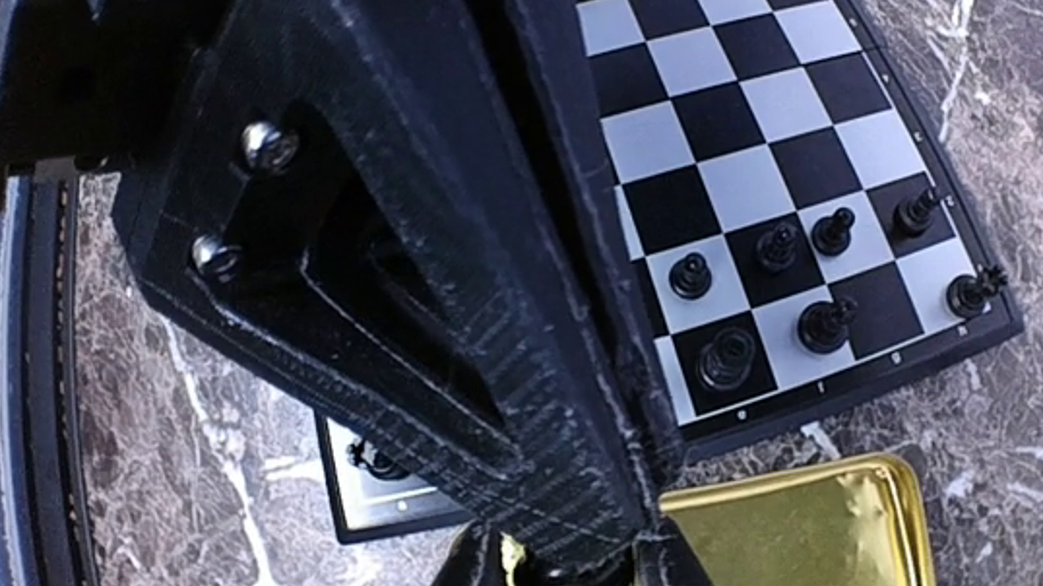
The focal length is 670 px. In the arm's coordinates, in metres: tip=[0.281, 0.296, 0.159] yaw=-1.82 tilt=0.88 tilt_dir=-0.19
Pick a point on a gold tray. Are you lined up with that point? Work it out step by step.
Gold tray: at (815, 553)
Where the gripper would land if lowered vertically: (570, 548)
Offset right in the picture ~ 0.080 m
Offset up in the picture ~ -0.018 m
Picture right, in the arm's axes = (cos(yaw), sin(yaw)) = (cos(-1.82), sin(-1.82)) = (-0.247, -0.969)
Picture up, in the arm's axes = (-sin(yaw), cos(yaw)) = (0.969, -0.247)
Move = offset right * picture right + offset up * picture up = 0.080 * (-0.247, -0.969) + (-0.018) * (0.969, -0.247) = (-0.037, -0.073) m
Goal = tip + move = (0.281, 0.296) + (-0.037, -0.073) = (0.244, 0.223) m
Length of the move = sqrt((-0.037)**2 + (-0.073)**2) = 0.082 m
Lined up (within 0.02 m)? 0.082 >= 0.02, so no
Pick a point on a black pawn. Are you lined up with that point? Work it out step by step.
Black pawn: at (832, 229)
Where the gripper would land if lowered vertically: (570, 548)
Offset right in the picture ~ 0.088 m
Offset up in the picture ~ 0.099 m
Picture right, in the arm's axes = (cos(yaw), sin(yaw)) = (cos(-1.82), sin(-1.82)) = (-0.247, -0.969)
Picture up, in the arm's axes = (-sin(yaw), cos(yaw)) = (0.969, -0.247)
Move = offset right * picture right + offset up * picture up = 0.088 * (-0.247, -0.969) + 0.099 * (0.969, -0.247) = (0.074, -0.110) m
Goal = tip + move = (0.281, 0.296) + (0.074, -0.110) = (0.355, 0.186) m
Length of the move = sqrt(0.074**2 + (-0.110)**2) = 0.133 m
Lined up (within 0.02 m)? 0.133 >= 0.02, so no
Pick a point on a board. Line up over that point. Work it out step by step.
Board: at (755, 103)
Where the gripper would land if lowered vertically: (570, 548)
Offset right in the picture ~ 0.069 m
Offset up in the picture ~ 0.163 m
Picture right, in the arm's axes = (cos(yaw), sin(yaw)) = (cos(-1.82), sin(-1.82)) = (-0.247, -0.969)
Picture up, in the arm's axes = (-sin(yaw), cos(yaw)) = (0.969, -0.247)
Move = offset right * picture right + offset up * picture up = 0.069 * (-0.247, -0.969) + 0.163 * (0.969, -0.247) = (0.141, -0.107) m
Goal = tip + move = (0.281, 0.296) + (0.141, -0.107) = (0.422, 0.189) m
Length of the move = sqrt(0.141**2 + (-0.107)**2) = 0.177 m
Already lined up (within 0.02 m)? 0.177 >= 0.02, so no
